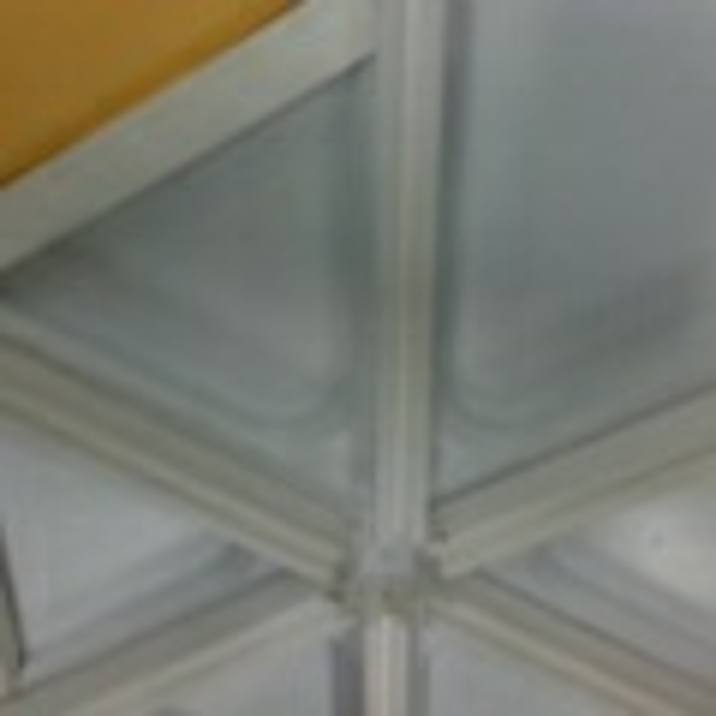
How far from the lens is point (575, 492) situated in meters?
0.148

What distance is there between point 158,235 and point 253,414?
3.4 cm

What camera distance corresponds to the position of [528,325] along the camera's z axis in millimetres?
150

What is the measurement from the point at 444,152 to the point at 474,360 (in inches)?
1.39

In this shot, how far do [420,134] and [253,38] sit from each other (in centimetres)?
2.7

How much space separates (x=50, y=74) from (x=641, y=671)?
0.142m

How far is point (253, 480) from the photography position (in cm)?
15.2

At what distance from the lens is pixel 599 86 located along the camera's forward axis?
0.133 meters

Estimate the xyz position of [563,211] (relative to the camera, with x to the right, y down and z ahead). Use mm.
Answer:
(28, -27, 141)

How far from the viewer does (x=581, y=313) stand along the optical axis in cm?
14.8

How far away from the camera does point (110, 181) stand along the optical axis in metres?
0.136

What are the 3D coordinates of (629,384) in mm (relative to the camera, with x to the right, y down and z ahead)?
(40, 0, 151)

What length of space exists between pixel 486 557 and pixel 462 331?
3.8cm

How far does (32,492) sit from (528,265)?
0.328 feet

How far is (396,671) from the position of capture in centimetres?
16.6

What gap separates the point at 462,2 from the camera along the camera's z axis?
5.04 inches

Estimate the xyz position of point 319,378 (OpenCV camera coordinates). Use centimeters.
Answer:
(-1.2, -0.1, 15.3)

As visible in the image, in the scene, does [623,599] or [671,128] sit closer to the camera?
[671,128]

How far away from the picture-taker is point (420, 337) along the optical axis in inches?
5.38
